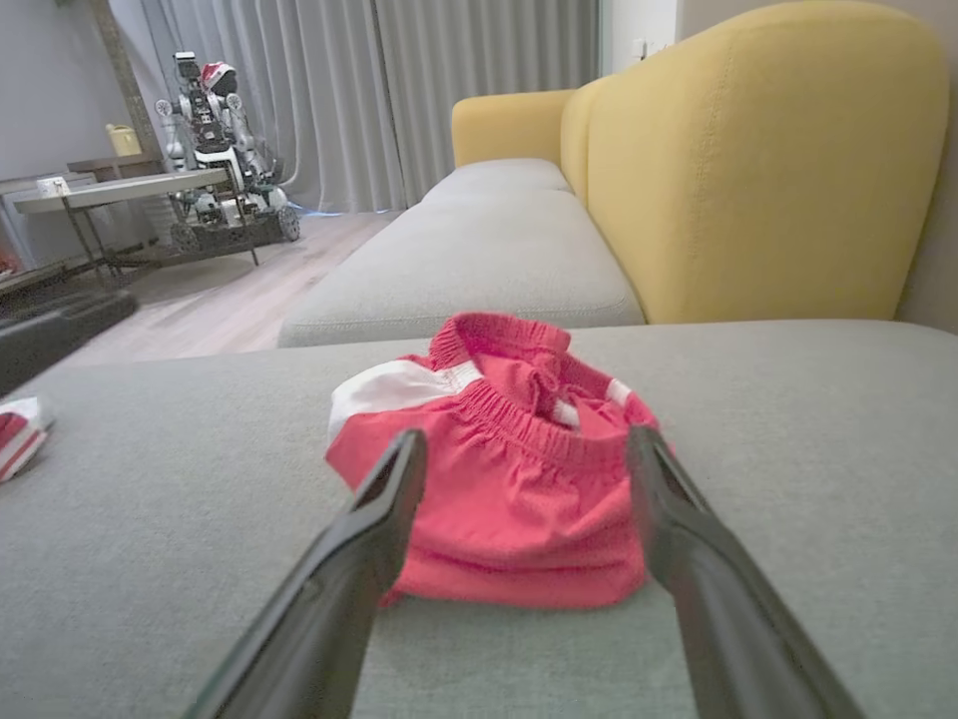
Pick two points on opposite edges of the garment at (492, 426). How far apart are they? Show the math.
True size ≈ 15.1 cm
Edge pixels: (478, 601), (501, 315)
Size in the image = sqrt((501 - 478)^2 + (601 - 315)^2) = 287 px
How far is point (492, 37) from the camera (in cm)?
329.1
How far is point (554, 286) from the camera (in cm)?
75.8
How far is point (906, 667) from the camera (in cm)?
19.9
